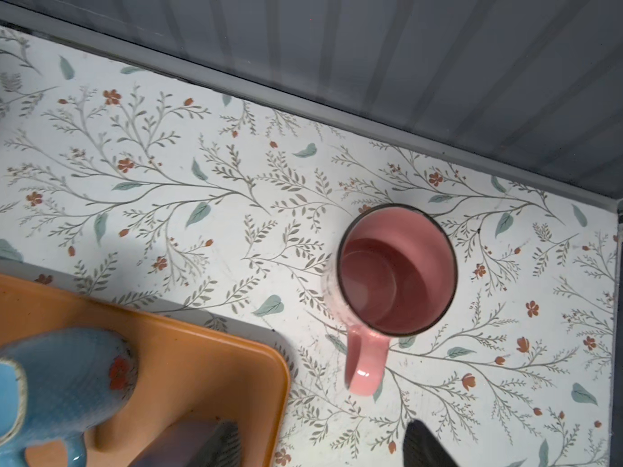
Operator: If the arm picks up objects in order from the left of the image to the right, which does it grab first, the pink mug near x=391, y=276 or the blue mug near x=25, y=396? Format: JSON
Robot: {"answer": "the blue mug"}
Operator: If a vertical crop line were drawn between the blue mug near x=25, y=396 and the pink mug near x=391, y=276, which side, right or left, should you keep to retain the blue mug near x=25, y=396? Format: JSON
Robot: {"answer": "left"}
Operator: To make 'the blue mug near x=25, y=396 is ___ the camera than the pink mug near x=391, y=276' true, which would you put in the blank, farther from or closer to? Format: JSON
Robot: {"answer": "closer to"}
